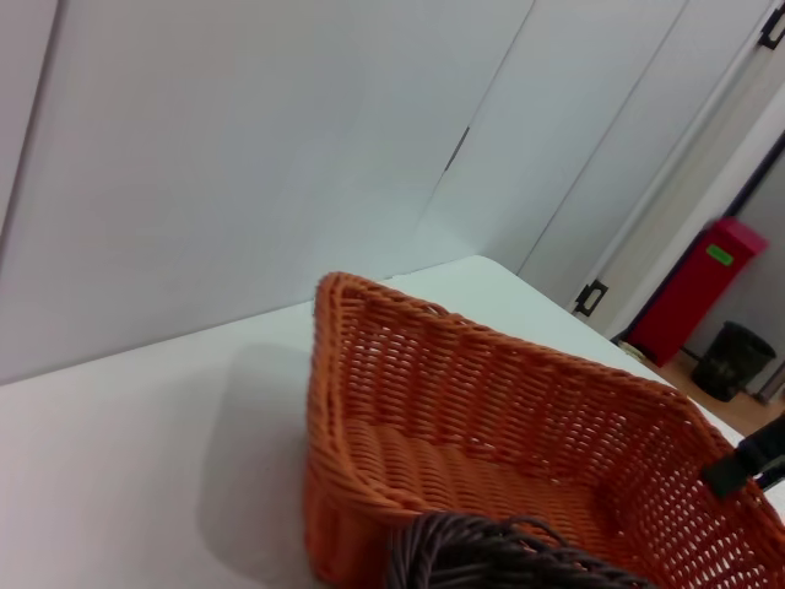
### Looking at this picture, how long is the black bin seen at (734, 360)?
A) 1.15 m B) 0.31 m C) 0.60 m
B

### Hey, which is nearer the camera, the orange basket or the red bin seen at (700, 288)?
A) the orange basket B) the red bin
A

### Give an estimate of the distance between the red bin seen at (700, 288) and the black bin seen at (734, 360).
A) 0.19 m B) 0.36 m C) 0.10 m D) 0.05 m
B

